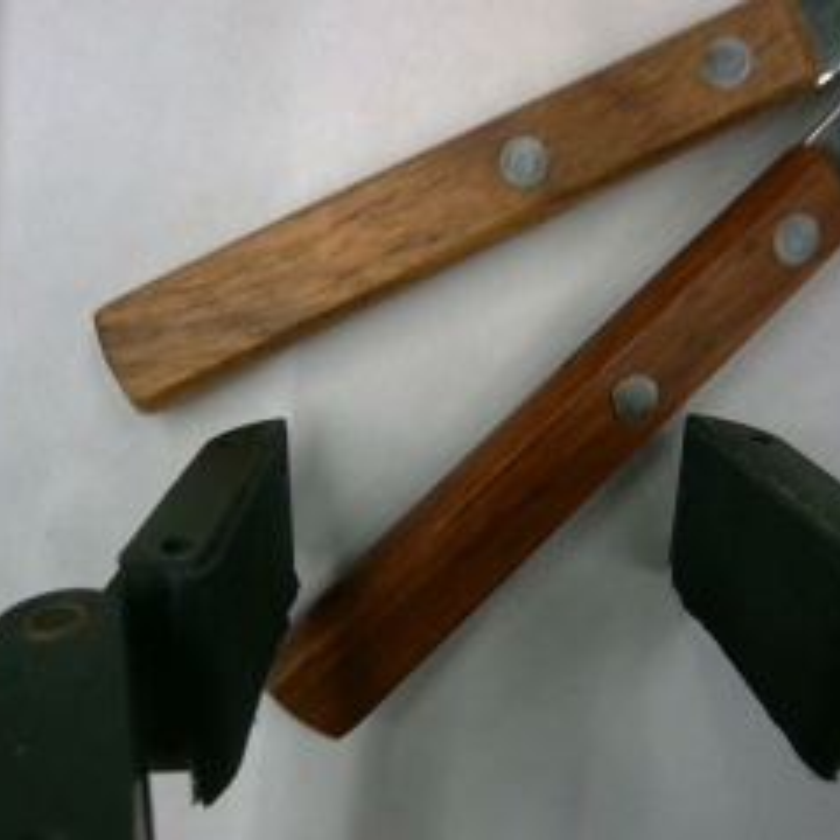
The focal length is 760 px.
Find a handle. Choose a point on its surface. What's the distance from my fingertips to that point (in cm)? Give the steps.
Where the fingertips would meet: at (488, 470), depth: about 11.4 cm
Handle: at (498, 505), depth: about 9.7 cm
Ahead = object depth - fingertip depth = 9.7 - 11.4 = -1.7 cm
Right of the fingertips: about 0.0 cm
Down from the fingertips: about 0.3 cm
Straight-line distance = sqrt(ahead^2 + right^2 + down^2) = sqrt((-1.7)^2 + 0.0^2 + 0.3^2) = 1.7 cm
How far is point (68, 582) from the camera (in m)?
0.113
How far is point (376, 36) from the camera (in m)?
0.107
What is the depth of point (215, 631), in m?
0.066
